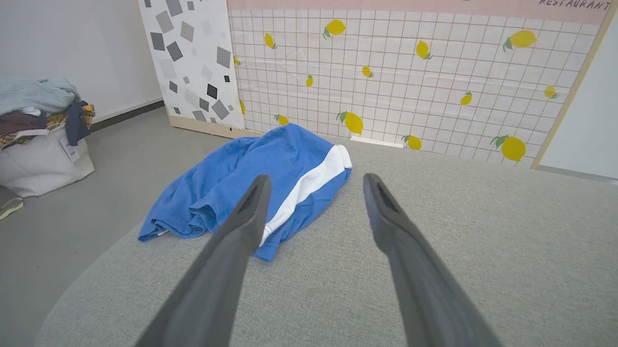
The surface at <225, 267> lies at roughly 6.8 cm from the camera.
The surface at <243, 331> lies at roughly 20.0 cm from the camera.
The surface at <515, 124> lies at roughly 77.4 cm from the camera.
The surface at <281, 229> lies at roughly 26.4 cm from the camera.
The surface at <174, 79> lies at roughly 123.8 cm from the camera.
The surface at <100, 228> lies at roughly 80.6 cm from the camera.
